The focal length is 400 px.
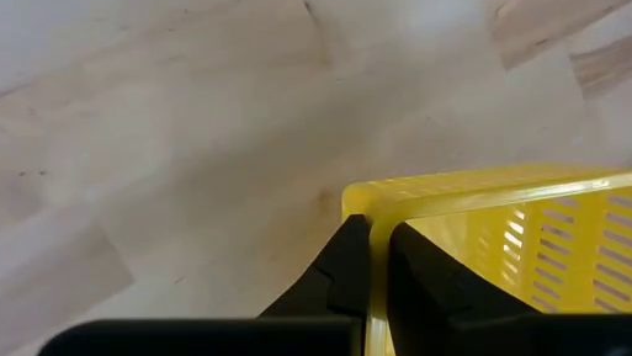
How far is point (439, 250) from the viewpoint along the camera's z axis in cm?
8.2

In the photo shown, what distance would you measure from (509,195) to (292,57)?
0.119 meters

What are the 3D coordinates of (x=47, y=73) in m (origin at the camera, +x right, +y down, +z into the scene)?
(-0.103, -0.040, 0.158)

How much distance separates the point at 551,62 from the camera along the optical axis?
0.229m

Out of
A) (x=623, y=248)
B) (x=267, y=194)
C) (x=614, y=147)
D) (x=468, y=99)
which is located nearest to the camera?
(x=623, y=248)

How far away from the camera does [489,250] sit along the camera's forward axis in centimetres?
16.9

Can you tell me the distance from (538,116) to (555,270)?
0.105m

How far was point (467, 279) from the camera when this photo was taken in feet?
0.225

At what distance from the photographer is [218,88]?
177 mm

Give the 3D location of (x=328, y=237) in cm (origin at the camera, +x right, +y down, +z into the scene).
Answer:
(0.6, 2.8, 19.5)

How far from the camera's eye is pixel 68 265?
0.539 feet

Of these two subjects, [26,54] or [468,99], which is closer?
[26,54]

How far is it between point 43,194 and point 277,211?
0.092 m

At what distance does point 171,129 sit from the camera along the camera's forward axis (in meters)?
0.172

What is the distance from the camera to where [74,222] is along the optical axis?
164 mm

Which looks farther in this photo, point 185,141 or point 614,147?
point 614,147

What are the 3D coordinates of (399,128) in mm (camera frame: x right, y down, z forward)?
(43, -25, 203)

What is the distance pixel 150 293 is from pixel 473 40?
20.2 centimetres

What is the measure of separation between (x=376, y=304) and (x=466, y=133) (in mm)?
149

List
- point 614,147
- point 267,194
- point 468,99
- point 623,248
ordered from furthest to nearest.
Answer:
1. point 614,147
2. point 468,99
3. point 267,194
4. point 623,248

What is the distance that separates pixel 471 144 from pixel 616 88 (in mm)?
120

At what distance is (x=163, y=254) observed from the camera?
17.4 centimetres
